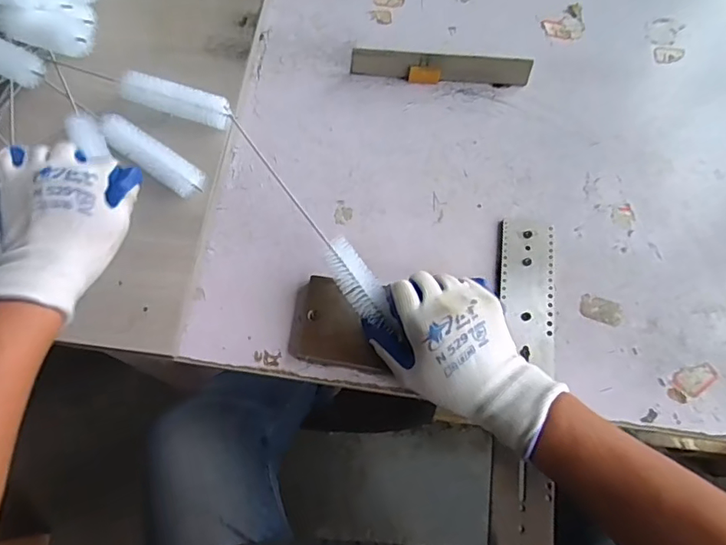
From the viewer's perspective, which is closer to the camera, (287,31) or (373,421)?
(287,31)

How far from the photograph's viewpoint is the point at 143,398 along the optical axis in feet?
3.57

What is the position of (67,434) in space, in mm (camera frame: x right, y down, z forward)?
(-610, 334, 1040)

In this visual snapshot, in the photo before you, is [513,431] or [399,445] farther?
[399,445]

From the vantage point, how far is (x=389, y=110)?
581 mm

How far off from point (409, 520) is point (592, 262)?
2.461 ft

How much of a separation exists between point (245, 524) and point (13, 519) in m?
0.80

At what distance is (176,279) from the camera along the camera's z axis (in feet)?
1.59

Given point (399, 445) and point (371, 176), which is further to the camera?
point (399, 445)

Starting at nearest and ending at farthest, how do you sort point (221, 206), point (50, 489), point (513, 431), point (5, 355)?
point (5, 355), point (513, 431), point (221, 206), point (50, 489)

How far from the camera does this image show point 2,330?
0.34 meters

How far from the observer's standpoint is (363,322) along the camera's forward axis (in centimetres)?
45.3

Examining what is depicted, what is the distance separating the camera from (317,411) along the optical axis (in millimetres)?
1140

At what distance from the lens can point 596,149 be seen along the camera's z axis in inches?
22.03

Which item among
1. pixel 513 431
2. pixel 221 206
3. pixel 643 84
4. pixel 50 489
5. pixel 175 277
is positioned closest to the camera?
pixel 513 431

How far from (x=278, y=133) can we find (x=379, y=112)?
4.57 inches

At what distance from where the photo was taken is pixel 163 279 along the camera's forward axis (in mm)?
484

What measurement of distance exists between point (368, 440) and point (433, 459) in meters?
0.14

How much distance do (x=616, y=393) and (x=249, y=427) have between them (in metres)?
0.37

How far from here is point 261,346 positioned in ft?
1.57

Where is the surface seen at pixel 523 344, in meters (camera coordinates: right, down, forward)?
(0.144, 0.065, 0.481)

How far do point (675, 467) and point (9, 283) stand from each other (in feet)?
1.55

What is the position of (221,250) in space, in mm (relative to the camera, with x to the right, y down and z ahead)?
(-145, -22, 514)
